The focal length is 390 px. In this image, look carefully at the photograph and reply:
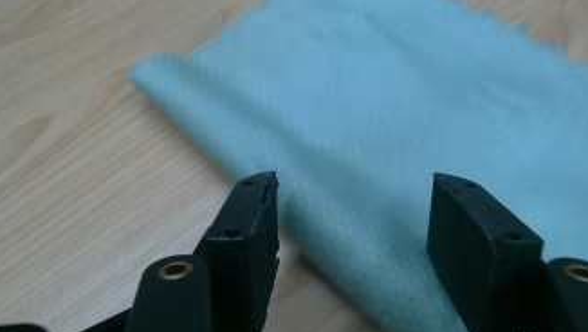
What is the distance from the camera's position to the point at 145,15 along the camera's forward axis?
178 millimetres

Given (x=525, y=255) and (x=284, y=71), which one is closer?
(x=525, y=255)

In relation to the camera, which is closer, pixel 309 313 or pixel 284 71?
pixel 309 313

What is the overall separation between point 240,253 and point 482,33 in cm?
13.3

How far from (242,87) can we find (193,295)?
0.288 feet

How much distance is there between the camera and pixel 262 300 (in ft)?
0.26

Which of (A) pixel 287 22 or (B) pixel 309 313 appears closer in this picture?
(B) pixel 309 313

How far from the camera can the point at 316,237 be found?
11.4 centimetres

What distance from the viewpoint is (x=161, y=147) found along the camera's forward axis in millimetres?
143

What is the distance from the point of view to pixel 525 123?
0.13 meters

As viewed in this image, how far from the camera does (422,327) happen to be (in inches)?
3.38

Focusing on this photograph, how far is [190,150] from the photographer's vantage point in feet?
0.46

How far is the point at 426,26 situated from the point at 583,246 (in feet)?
0.32

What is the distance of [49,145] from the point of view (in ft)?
0.49

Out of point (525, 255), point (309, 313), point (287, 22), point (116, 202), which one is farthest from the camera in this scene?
point (287, 22)

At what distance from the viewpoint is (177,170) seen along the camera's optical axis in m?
0.14

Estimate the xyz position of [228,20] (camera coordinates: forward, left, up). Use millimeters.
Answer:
(172, 28, 62)

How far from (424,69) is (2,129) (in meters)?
0.16

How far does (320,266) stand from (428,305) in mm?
36

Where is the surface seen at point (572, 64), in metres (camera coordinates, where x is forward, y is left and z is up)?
(0.142, -0.105, 0.038)

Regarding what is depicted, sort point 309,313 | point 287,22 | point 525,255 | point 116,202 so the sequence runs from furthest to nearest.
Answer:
point 287,22
point 116,202
point 309,313
point 525,255

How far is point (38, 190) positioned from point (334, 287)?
0.350ft

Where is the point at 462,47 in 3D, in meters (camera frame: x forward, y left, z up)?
(0.146, -0.064, 0.045)
